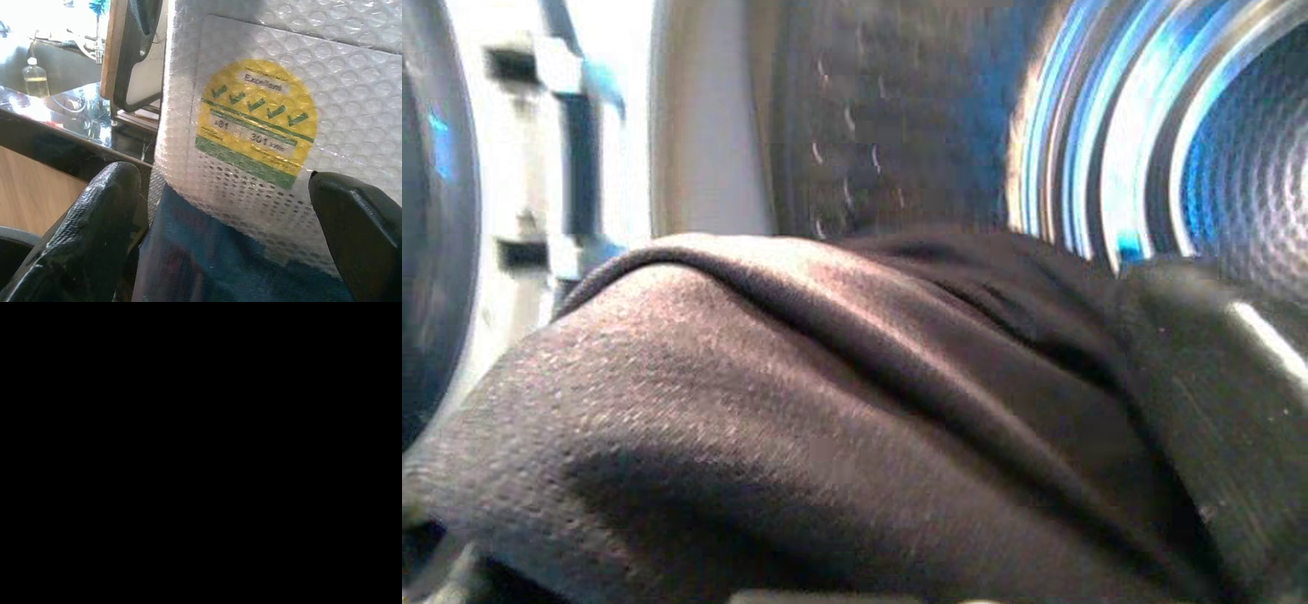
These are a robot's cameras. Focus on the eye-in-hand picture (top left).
- What's the camera depth reading for pixel (166,110), in centimetres? Digits only.
= 21.6
- What's the camera depth reading for the yellow sticker at (257,126), in centimetres? Digits only.
= 17.5
- What's the camera depth reading for pixel (89,26), in centimetres? Digits only.
= 81.3
- What's the camera depth reading for pixel (167,195), in centimetres? Digits only.
= 30.3
- What's the camera depth reading for pixel (263,59), in centimetres? Digits only.
= 15.2
- What's the camera depth reading for pixel (100,228), in centimetres? Digits only.
= 6.4
